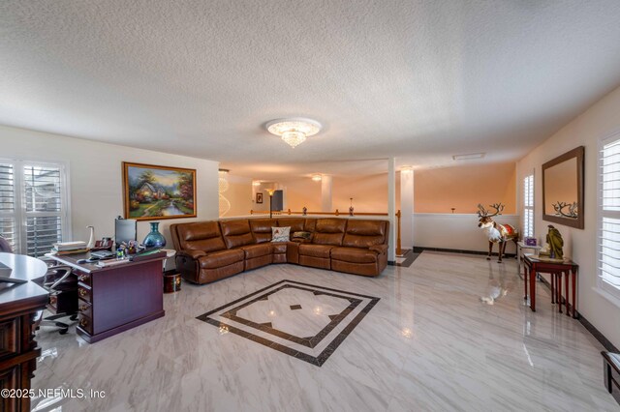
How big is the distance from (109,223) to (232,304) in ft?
8.38

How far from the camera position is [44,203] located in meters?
3.42

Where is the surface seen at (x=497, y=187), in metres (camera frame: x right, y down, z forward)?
(5.76, -0.58, 7.72)

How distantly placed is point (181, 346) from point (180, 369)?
1.23 feet

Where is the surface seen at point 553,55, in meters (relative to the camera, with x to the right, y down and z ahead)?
(1.61, -1.00, 1.66)

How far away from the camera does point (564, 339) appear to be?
2.43 m

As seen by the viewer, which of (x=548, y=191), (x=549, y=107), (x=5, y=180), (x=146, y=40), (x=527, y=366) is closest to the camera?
(x=146, y=40)

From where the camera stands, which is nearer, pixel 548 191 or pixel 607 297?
pixel 607 297

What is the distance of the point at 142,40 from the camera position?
1491 mm

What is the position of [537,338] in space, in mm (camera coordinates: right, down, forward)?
(2216, 1299, 2453)

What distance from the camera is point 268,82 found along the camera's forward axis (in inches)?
80.2

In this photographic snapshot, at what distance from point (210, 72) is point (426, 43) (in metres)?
1.49

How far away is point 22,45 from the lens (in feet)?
5.06

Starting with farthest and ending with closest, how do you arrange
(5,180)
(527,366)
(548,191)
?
(548,191) > (5,180) > (527,366)

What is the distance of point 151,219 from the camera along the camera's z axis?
181 inches

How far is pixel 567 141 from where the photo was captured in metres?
3.18

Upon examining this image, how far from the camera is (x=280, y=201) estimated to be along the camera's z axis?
22.2 feet

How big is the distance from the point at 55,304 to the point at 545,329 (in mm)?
5338

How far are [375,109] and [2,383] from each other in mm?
3002

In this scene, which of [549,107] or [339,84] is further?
[549,107]

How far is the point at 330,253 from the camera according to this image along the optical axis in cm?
493

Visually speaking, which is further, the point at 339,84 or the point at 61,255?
the point at 61,255

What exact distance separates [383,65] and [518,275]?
190 inches
